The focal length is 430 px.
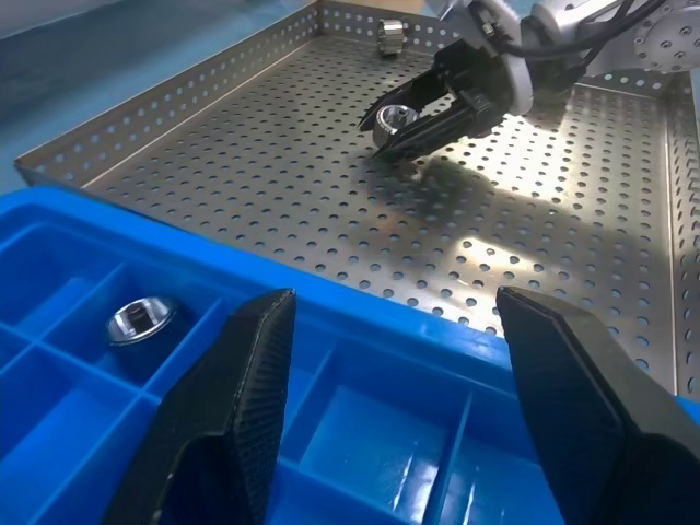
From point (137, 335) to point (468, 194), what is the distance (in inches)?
9.30

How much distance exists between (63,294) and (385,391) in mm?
178

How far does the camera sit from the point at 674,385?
0.21 m

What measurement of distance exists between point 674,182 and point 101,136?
1.429ft

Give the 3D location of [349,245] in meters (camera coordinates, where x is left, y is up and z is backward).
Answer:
(0.002, 0.013, -0.276)

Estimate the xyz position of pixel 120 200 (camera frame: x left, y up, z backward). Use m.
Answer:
(0.169, 0.047, -0.308)

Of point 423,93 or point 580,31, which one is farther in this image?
point 423,93

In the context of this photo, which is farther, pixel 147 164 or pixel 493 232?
pixel 147 164

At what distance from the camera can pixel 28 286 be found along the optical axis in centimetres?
21.2

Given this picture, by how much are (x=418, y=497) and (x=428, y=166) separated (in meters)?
0.24

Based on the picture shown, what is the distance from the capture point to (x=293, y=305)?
4.12 inches

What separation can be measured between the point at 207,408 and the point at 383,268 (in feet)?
0.67

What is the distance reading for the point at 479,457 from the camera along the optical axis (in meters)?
0.17

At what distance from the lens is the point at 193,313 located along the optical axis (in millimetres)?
207

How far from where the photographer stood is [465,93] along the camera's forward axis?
29.6 centimetres

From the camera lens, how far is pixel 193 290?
7.76 inches

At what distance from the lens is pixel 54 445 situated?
0.572 feet

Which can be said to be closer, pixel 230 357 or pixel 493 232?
pixel 230 357

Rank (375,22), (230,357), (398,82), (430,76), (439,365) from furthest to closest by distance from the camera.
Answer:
(375,22)
(398,82)
(430,76)
(439,365)
(230,357)

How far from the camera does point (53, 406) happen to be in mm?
184

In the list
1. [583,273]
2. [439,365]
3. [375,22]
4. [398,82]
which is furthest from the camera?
[375,22]

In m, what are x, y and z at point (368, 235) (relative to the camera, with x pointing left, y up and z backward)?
(-0.010, 0.020, -0.282)

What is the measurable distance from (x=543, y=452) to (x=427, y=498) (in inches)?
4.00
